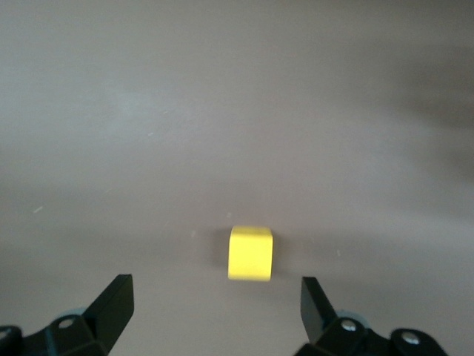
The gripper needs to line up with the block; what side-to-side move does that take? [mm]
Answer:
Just about 26 millimeters right.
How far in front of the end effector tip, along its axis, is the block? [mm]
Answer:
That'd be 162 millimeters.
